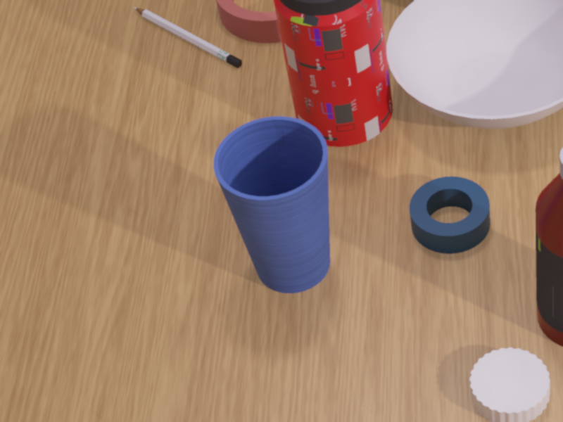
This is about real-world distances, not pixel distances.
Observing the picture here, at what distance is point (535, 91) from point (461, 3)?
3.85 inches

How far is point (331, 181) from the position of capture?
102.8cm

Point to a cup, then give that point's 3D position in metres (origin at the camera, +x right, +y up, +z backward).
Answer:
(286,219), at (0.003, -0.006, -0.893)

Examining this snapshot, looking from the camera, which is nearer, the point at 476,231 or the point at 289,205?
the point at 289,205

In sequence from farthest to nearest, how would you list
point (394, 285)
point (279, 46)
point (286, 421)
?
1. point (279, 46)
2. point (394, 285)
3. point (286, 421)

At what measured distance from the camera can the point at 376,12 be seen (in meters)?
0.974

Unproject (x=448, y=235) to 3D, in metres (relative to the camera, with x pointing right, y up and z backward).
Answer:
(0.114, -0.017, -0.952)

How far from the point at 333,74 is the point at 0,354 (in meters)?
0.304

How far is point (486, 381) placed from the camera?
875mm

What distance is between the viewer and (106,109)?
1.115m

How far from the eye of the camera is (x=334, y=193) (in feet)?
3.342

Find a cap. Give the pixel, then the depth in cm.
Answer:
(509, 385), 87.0 cm

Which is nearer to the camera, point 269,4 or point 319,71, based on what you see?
point 319,71

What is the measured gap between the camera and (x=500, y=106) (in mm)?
1048

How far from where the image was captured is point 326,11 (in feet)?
3.109

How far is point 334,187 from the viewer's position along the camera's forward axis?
102.3 cm

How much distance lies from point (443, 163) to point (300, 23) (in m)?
0.155

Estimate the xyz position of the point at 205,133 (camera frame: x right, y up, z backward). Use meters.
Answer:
(-0.059, 0.060, -1.080)

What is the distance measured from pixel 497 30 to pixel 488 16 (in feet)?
0.043
